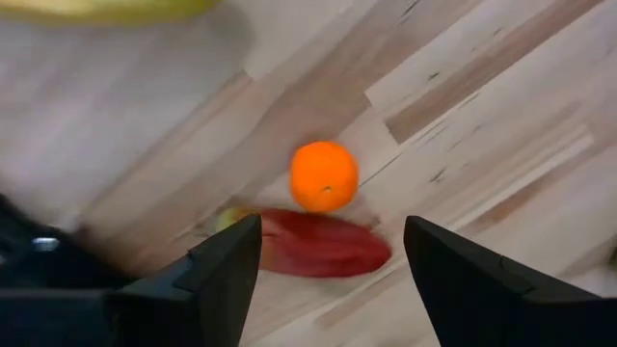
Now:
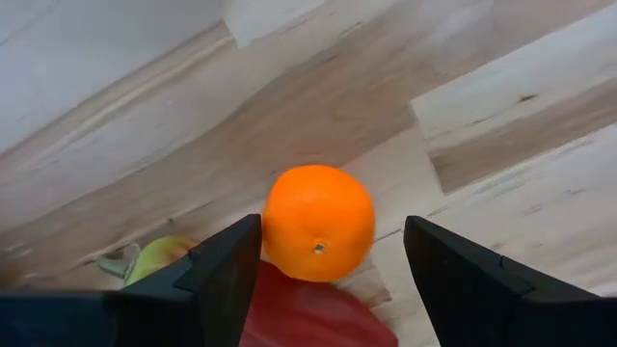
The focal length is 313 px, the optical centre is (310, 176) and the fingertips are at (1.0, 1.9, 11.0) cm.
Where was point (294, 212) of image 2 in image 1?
[308, 178]
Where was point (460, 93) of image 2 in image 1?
[393, 81]
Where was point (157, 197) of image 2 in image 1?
[221, 183]
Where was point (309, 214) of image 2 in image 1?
[317, 179]
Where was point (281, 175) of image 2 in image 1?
[295, 155]
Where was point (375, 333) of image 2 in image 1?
[374, 243]
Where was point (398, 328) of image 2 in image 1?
[390, 242]
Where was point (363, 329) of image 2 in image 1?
[367, 243]
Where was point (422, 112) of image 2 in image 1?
[373, 97]
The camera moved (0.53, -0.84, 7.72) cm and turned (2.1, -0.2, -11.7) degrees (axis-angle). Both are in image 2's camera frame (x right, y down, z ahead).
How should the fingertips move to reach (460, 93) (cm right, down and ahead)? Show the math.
Match in image 1: (393, 81)
Lens distortion: small
With the camera's turn undone = (393, 81) rotated by (-2.1, 0.2, 11.7) degrees = (410, 112)
Parallax in x = 410 - 460 = -50 px
Pixels from centre = 410 - 310 = 100 px
Depth = (focal length × move right - pixels from centre × move ahead) / parallax = (313 × 0.53 - 100 × 7.72) / (-50) = (165.89 - 772) / (-50) = -606.11 / (-50) = 12.1 cm
Right of the camera = (x - centre x) × depth / focal length = (460 - 310) × 12.1 / 313 = 5.8 cm
Down from the camera = (y - centre y) × depth / focal length = (93 - 176) × 12.1 / 313 = -3.2 cm
Offset = (right, down, depth) - fingertips = (5.8, -3.2, 12.1) - (1.0, 1.9, 11.0) = (4.8, -5.1, 1.1) cm
Is that point where the fingertips would close? no
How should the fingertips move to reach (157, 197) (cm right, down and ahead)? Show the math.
Match in image 1: (221, 183)
Lens distortion: small
With the camera's turn undone = (221, 183) rotated by (-2.1, 0.2, 11.7) degrees = (221, 176)
Parallax in x = 221 - 157 = 64 px
Pixels from centre = 221 - 310 = -89 px
Depth = (focal length × move right - pixels from centre × move ahead) / parallax = (313 × 0.53 - (-89) × 7.72) / 64 = (165.89 - (-687.08)) / 64 = 852.97 / 64 = 13.3 cm
Right of the camera = (x - centre x) × depth / focal length = (157 - 310) × 13.3 / 313 = -6.5 cm
Down from the camera = (y - centre y) × depth / focal length = (197 - 176) × 13.3 / 313 = 0.9 cm
Offset = (right, down, depth) - fingertips = (-6.5, 0.9, 13.3) - (1.0, 1.9, 11.0) = (-7.5, -1.0, 2.3) cm
Is that point where the fingertips would close? no
